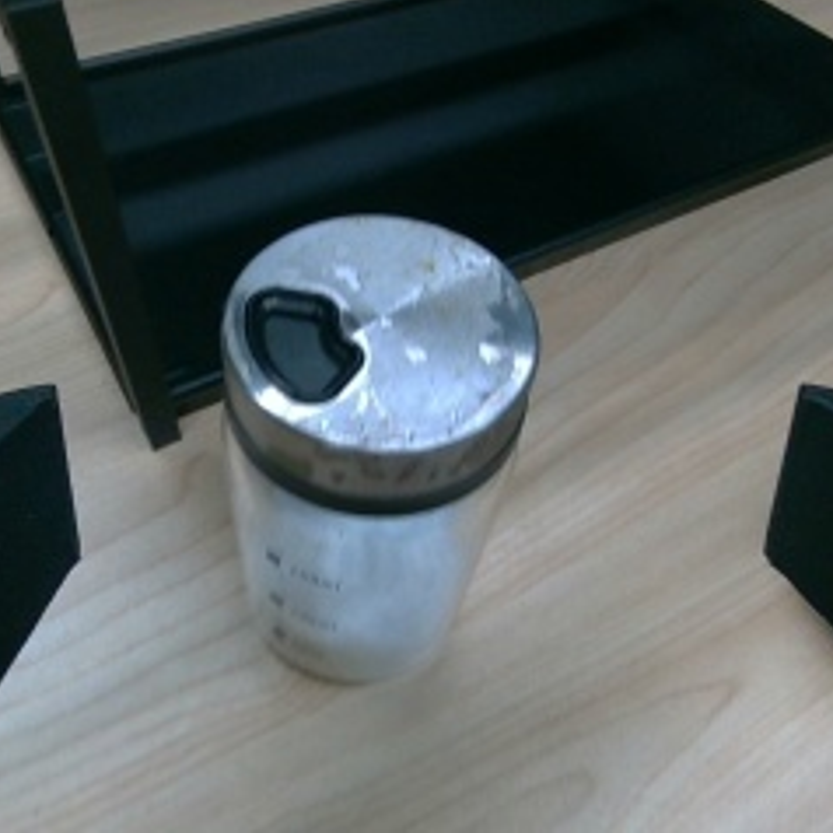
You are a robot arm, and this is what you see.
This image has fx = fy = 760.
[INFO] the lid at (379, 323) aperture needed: 49 mm.
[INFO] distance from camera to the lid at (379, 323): 126 mm.
